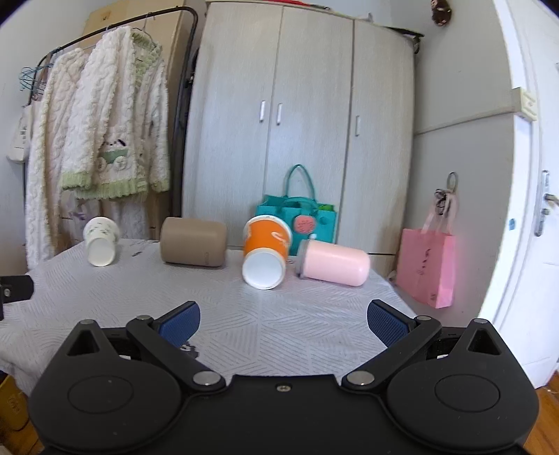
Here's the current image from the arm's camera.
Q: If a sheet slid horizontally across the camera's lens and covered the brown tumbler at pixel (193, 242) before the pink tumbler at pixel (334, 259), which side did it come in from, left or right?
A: Left.
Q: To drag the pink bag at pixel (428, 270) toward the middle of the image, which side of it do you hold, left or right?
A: Left.
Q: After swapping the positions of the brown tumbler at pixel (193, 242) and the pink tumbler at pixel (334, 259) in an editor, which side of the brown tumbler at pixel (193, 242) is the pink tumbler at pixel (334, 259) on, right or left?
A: Left.
